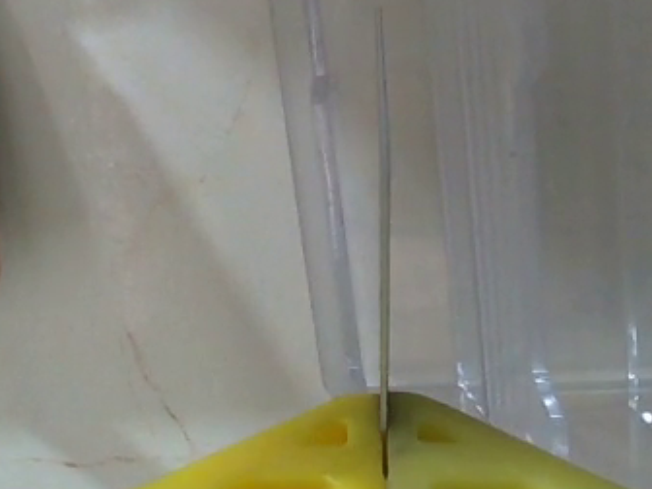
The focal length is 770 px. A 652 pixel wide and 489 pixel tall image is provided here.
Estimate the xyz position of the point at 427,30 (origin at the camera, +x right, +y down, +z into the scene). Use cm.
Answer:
(2.1, -4.4, 15.1)

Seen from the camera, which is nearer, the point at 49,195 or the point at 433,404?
the point at 433,404

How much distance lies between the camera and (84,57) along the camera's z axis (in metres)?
0.169

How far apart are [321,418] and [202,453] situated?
12.4cm

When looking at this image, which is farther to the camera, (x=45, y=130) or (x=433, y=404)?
(x=45, y=130)

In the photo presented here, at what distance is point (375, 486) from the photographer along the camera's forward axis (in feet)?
0.233

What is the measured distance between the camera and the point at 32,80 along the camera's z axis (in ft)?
0.570

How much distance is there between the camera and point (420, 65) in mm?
154

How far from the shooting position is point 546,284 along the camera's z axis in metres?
0.166

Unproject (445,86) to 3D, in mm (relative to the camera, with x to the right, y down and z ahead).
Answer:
(25, -33, 154)

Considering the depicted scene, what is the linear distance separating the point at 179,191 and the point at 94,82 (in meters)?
0.031

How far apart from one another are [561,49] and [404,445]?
9.9 cm

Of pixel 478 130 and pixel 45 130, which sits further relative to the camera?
pixel 45 130

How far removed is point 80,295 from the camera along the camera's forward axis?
19.2 cm

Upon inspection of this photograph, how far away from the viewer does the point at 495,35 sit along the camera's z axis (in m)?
0.149

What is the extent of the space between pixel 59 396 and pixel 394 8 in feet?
0.427

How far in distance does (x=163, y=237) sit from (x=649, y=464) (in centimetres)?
12.4

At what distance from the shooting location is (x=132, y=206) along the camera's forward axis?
18.0cm

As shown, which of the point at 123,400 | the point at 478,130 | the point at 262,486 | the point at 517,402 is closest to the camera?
the point at 262,486

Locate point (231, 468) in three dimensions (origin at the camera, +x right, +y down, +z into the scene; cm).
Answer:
(-0.9, 2.1, 7.5)

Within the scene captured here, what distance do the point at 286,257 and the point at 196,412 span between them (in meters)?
0.049

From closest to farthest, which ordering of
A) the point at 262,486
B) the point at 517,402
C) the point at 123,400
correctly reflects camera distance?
the point at 262,486 → the point at 517,402 → the point at 123,400

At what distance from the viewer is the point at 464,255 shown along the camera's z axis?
0.167m
